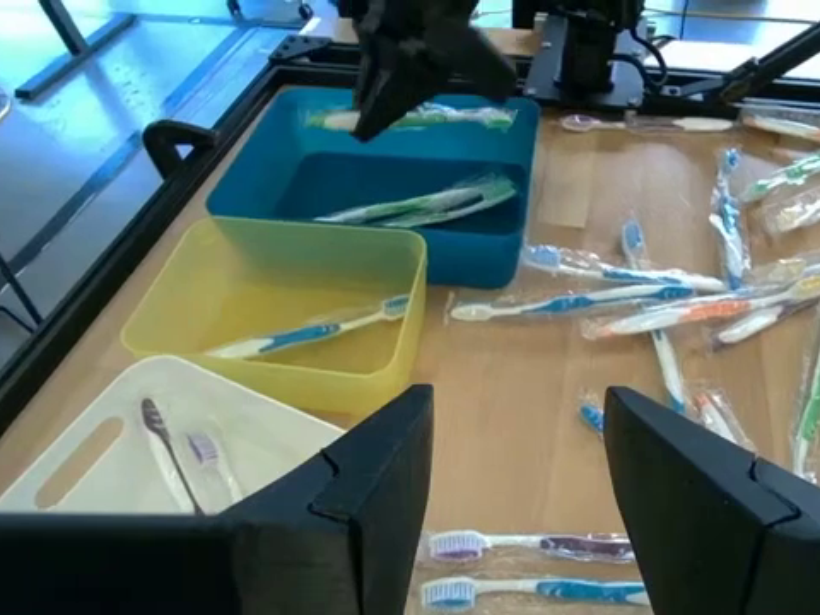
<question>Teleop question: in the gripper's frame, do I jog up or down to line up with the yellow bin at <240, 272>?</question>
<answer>down</answer>
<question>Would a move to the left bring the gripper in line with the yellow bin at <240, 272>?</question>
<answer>yes</answer>
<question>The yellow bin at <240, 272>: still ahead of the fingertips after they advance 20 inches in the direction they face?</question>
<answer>no</answer>
